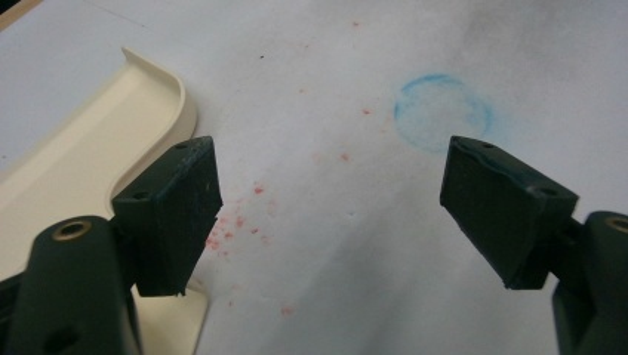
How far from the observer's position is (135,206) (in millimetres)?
71

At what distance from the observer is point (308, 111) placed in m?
0.177

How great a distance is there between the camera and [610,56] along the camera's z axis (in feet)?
0.509

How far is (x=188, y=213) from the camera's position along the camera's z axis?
0.086 m

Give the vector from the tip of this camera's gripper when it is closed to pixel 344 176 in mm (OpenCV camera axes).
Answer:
(10, 4, 46)

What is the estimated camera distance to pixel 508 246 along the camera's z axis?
0.258 ft

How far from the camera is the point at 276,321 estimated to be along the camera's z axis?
0.129 meters

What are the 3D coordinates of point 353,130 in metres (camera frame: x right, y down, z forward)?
(0.020, -0.024, 0.165)

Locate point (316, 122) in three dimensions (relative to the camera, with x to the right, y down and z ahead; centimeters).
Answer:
(0.1, -3.0, 17.3)

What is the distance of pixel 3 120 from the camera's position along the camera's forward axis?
233 millimetres

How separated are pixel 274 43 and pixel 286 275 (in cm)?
15.1

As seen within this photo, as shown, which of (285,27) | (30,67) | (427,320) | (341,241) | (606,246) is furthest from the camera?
(30,67)

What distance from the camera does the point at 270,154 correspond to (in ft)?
0.553

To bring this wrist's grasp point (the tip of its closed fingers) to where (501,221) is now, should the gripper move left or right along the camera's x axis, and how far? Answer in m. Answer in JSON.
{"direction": "right", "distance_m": 0.042}

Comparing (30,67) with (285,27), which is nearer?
(285,27)

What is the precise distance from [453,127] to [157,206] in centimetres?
13.5

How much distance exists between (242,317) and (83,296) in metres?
0.088

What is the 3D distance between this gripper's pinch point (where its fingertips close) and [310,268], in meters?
0.052

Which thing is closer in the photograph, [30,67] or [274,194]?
[274,194]

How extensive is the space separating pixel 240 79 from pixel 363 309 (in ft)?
0.497

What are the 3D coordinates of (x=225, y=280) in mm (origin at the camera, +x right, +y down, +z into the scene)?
(-39, 45, 141)

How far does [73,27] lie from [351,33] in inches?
9.82

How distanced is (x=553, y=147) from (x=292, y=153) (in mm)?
119

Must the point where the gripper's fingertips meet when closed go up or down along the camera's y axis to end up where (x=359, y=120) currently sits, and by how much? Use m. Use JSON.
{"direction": "up", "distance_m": 0.025}

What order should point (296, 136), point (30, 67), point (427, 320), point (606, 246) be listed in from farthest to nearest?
point (30, 67) → point (296, 136) → point (427, 320) → point (606, 246)

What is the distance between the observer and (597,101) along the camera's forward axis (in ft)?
0.478

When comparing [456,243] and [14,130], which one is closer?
[456,243]
